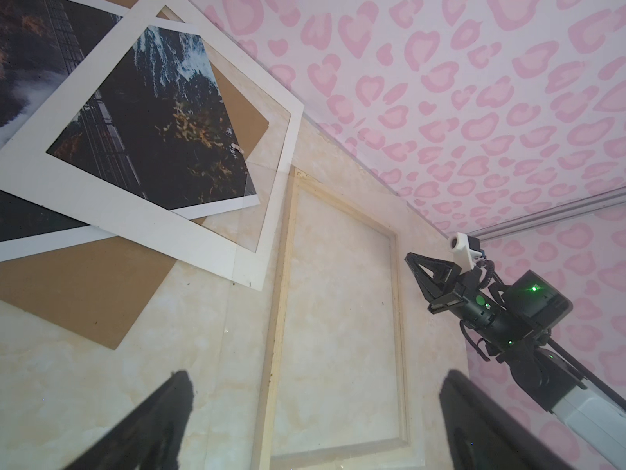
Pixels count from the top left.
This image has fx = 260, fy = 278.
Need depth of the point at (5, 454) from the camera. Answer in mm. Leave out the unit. 211
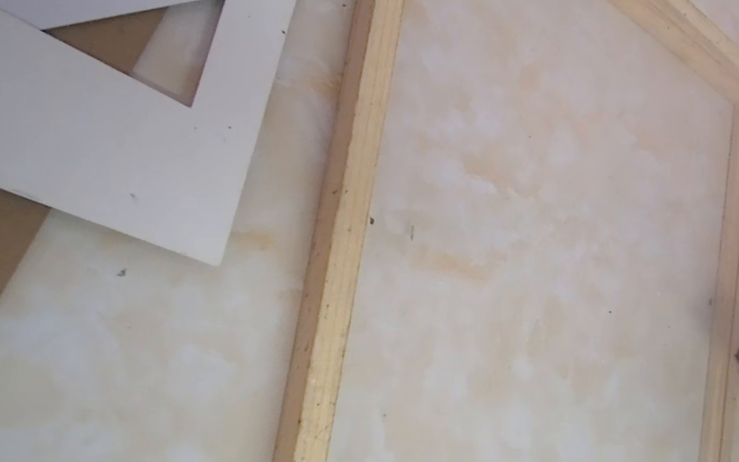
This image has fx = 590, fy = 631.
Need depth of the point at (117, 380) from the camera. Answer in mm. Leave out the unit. 219
